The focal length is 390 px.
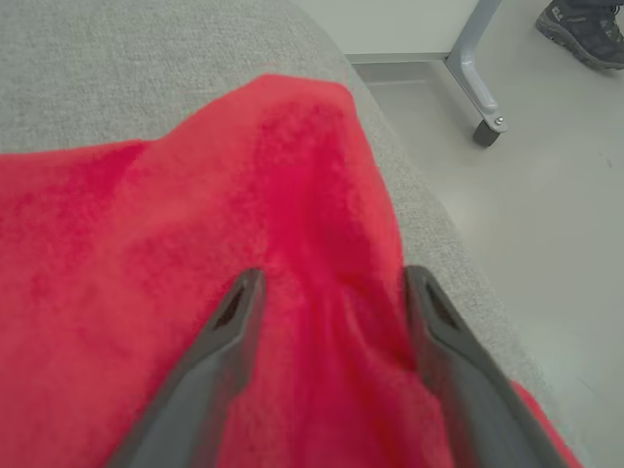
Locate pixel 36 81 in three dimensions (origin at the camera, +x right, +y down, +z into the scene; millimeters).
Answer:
(-115, -63, 164)

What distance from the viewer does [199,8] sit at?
23.9 cm

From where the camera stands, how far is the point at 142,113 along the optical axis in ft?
0.560

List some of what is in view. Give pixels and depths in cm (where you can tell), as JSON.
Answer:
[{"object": "garment", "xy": [49, 281]}, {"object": "wheeled table leg", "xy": [464, 68], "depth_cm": 80.1}]

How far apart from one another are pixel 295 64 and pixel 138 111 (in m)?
0.099

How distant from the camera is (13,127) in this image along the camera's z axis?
0.485ft

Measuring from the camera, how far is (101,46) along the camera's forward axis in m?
0.188

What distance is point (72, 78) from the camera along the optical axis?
0.170 m

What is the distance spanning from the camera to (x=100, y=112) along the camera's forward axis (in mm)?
164

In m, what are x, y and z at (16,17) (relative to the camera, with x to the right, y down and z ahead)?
(-0.141, -0.104, 0.186)

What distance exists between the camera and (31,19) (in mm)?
188

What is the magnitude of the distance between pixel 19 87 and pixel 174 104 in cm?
6.0

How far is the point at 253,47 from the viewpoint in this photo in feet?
0.753

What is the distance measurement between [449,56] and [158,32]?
775 millimetres
